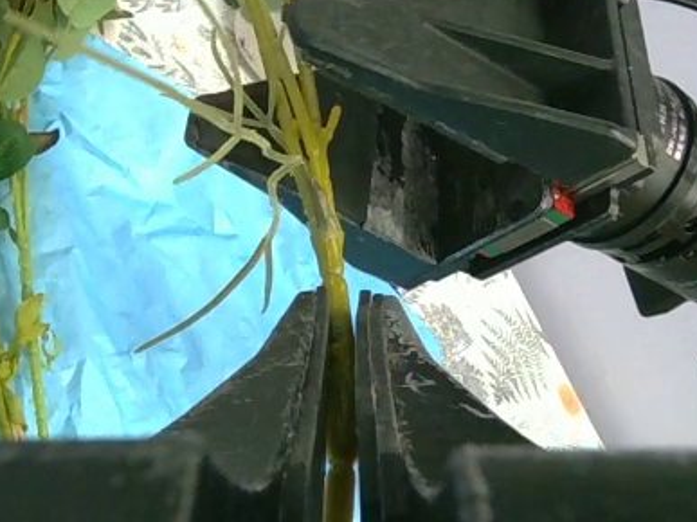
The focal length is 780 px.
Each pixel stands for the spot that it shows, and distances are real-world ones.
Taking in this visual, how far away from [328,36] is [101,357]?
296 millimetres

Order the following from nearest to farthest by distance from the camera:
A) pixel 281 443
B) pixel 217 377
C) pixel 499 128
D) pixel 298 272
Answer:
pixel 281 443 < pixel 499 128 < pixel 217 377 < pixel 298 272

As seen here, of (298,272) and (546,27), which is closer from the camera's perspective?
(546,27)

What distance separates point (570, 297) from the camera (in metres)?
0.821

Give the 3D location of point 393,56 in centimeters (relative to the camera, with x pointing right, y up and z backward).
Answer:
(1.0, 4.3, -16.0)

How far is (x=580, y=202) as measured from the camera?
191mm

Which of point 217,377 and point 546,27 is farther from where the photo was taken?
point 217,377

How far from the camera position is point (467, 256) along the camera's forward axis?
0.211m

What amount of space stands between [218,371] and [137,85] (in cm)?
19.4

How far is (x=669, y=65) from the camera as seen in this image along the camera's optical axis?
2.404 feet

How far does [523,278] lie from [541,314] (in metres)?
0.043

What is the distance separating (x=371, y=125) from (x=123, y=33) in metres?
0.411

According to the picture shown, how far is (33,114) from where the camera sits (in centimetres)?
45.6

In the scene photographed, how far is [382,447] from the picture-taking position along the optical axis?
7.5 centimetres

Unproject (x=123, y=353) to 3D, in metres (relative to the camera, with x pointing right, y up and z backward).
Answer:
(-0.120, -0.049, -0.419)

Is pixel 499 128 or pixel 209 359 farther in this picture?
pixel 209 359

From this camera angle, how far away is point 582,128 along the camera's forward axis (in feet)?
0.553

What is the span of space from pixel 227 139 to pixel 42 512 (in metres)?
0.151

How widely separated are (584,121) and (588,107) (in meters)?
0.017

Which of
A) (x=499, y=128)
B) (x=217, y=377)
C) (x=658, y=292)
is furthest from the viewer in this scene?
(x=217, y=377)

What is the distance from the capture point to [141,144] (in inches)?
19.45

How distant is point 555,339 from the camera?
82.6 centimetres

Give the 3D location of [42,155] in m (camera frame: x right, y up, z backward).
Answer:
(-0.175, 0.061, -0.443)
